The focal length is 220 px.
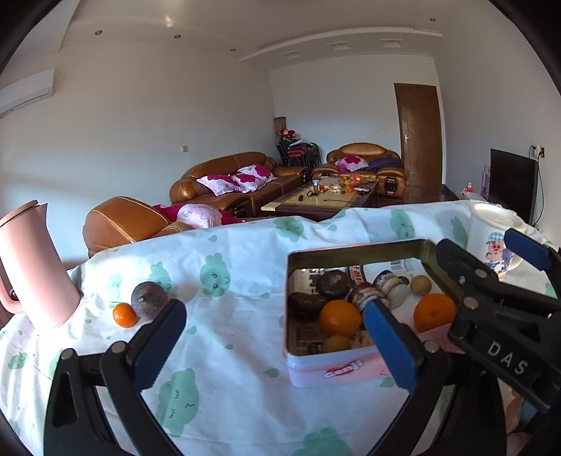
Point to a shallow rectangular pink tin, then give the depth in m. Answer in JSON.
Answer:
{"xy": [337, 368], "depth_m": 0.130}

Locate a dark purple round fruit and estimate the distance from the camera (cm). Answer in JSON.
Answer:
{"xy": [149, 301], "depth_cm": 21.6}

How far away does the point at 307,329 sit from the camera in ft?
0.665

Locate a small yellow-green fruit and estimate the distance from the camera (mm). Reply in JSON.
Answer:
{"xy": [336, 344], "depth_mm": 155}

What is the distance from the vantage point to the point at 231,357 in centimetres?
18.0

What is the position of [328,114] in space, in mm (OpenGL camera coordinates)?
(1095, 2556, -3738)

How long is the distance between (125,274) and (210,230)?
0.164 m

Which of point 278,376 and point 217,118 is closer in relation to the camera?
point 278,376

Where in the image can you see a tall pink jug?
(33, 267)

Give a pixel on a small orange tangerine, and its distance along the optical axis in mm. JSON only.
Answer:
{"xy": [124, 315], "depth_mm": 215}

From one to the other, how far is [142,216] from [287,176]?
8.547ft

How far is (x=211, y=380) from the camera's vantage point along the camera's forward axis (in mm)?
158

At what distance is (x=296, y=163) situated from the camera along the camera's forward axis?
12.933 feet

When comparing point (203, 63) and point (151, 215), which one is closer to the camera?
point (151, 215)

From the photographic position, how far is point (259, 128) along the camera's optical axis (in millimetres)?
3813

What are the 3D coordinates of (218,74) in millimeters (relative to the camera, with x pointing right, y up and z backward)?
(-937, 2774, -2707)

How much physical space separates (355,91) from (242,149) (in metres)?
2.549

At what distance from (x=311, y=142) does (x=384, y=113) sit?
169.9 centimetres

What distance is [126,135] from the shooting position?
5.867 feet

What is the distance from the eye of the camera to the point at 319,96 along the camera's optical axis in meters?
3.627

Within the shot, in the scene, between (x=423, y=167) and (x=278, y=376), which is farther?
(x=423, y=167)

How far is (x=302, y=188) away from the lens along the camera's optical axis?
216.2cm
